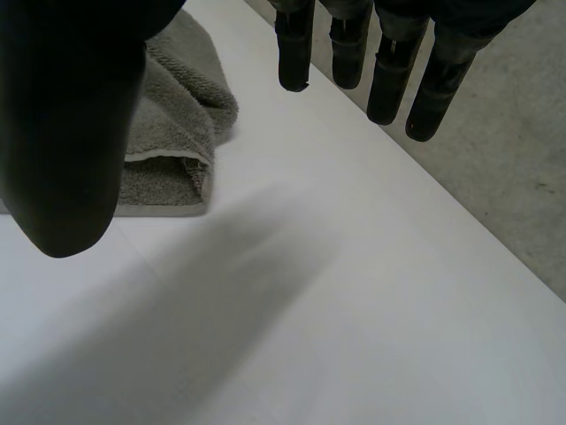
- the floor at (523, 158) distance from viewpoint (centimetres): 55.1
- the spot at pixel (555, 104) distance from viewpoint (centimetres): 50.8
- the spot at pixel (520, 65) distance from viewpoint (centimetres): 51.6
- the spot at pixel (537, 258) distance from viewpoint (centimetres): 58.5
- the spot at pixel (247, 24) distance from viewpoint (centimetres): 66.1
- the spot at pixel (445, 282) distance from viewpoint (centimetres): 46.7
